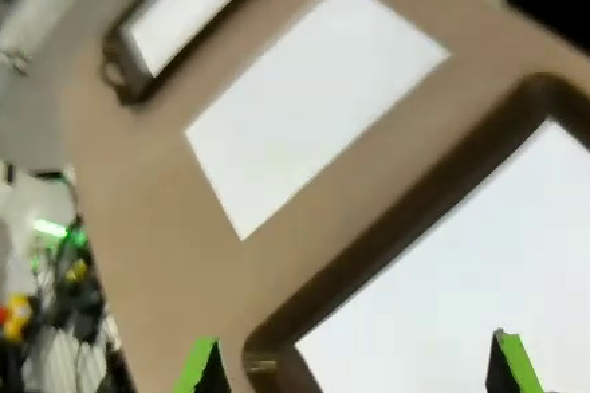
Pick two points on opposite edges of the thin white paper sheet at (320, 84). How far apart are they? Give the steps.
True size ~ 29.7 cm
Opposite edges: (212, 184), (398, 15)
Size in pixels = sqrt((398 - 212)**2 + (184 - 15)**2) = 251 px
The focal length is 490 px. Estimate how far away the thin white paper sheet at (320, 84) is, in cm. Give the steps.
Depth = focal length * true size / size in pixels = 490 * 29.7 / 251 = 58.0 cm
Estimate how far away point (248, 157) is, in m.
0.551
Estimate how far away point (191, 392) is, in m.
0.117
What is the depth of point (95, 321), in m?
0.779
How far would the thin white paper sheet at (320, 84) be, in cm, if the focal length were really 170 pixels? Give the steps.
Depth = focal length * true size / size in pixels = 170 * 29.7 / 251 = 20.1 cm
